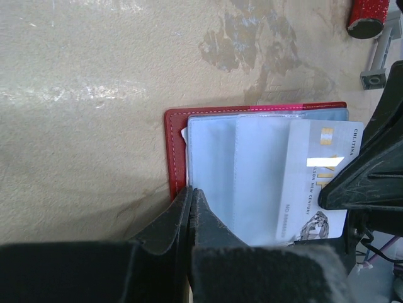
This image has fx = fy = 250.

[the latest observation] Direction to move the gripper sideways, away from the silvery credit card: left.
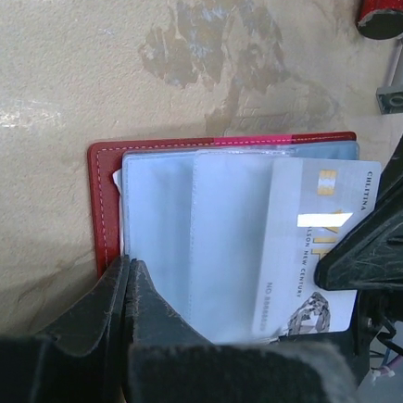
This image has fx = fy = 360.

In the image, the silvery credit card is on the right.
